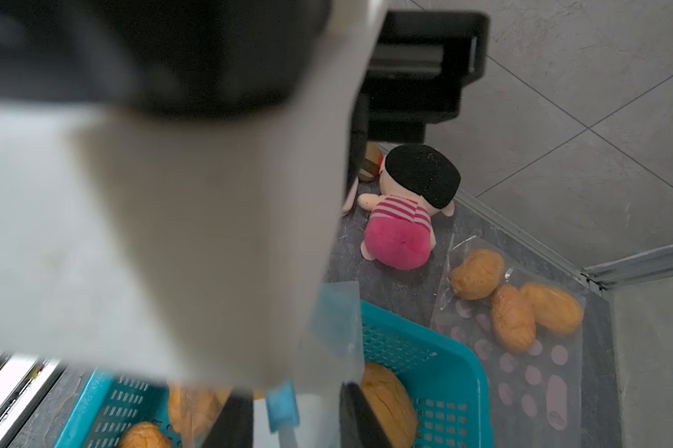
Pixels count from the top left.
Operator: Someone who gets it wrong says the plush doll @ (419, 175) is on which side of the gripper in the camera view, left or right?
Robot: Left
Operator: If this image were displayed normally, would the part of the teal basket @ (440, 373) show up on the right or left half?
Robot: Right
